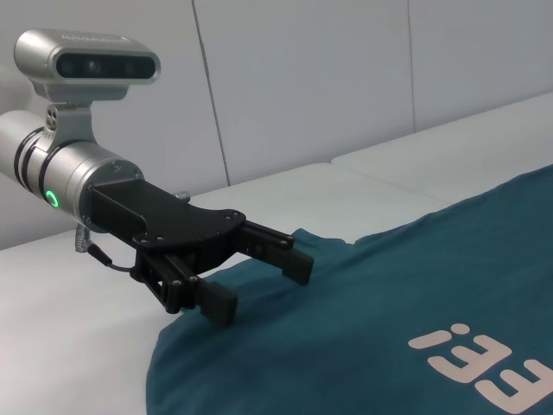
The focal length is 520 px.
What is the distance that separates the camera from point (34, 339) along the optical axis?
1.670ft

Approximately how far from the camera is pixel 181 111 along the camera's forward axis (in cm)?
85.0

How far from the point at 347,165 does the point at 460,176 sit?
0.20 metres

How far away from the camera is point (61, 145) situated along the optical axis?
0.39 meters

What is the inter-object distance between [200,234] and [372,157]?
615mm

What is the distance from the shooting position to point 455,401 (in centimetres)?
34.0

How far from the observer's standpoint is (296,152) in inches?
37.60

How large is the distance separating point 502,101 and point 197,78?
65.2cm

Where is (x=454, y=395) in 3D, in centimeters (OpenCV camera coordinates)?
(11.3, 12.2, 34.5)

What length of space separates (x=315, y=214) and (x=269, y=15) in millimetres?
361

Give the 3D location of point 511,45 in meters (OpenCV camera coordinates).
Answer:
(0.463, -0.331, 1.069)

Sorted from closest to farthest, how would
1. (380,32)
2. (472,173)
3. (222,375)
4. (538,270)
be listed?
(222,375) < (538,270) < (472,173) < (380,32)

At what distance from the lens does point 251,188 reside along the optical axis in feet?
2.84

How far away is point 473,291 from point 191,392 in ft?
0.82

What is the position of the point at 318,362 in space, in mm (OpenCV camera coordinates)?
(28, 115, 395)

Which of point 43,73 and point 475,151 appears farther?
point 475,151

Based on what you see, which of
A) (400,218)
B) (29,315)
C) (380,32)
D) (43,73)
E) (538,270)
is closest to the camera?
(43,73)

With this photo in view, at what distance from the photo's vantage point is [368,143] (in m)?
1.01

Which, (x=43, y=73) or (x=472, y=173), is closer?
(x=43, y=73)

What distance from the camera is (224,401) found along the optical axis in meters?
0.37

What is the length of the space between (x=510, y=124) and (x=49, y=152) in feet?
2.72

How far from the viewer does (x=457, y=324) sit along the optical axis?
0.42 m

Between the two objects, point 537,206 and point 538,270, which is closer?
point 538,270
